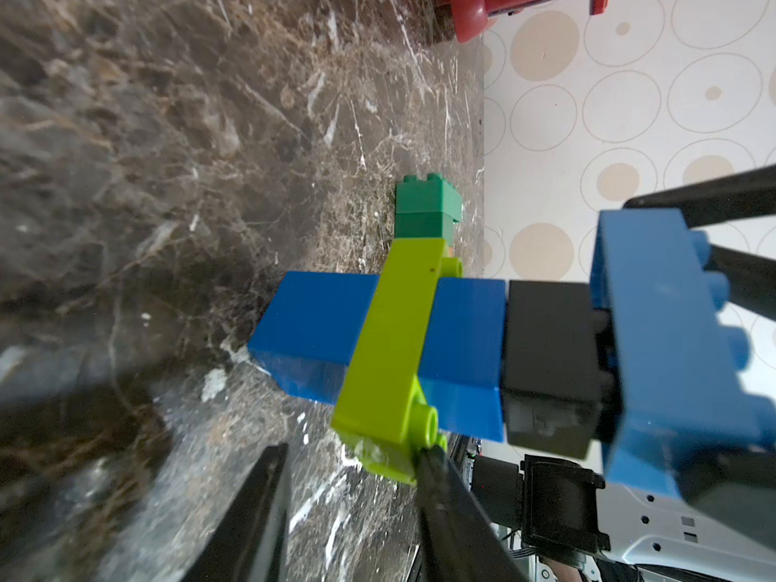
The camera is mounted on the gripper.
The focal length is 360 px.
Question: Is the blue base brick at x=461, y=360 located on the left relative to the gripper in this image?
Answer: no

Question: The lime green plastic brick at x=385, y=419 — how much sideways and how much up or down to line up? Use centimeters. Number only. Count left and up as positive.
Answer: -0.8, +1.7

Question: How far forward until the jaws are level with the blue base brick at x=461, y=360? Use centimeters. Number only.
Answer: 0.7

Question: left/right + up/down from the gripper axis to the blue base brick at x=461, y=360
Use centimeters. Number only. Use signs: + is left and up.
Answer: -2.7, +2.6

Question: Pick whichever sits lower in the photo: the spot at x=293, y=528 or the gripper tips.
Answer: the spot at x=293, y=528

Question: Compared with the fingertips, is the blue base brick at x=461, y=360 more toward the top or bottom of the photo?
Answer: top

